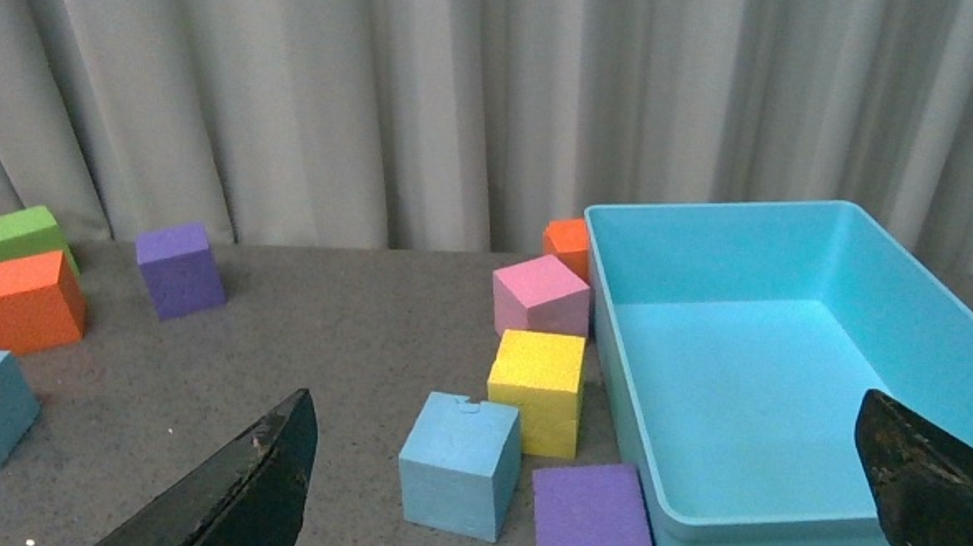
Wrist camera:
Would the purple cube at (593, 531) need a longer hook than the pink cube at (538, 293) to pull it in to the camera?
No.
Would the lens need a shorter focus distance for the pink cube at (538, 293) than for the purple cube at (593, 531)?
No.
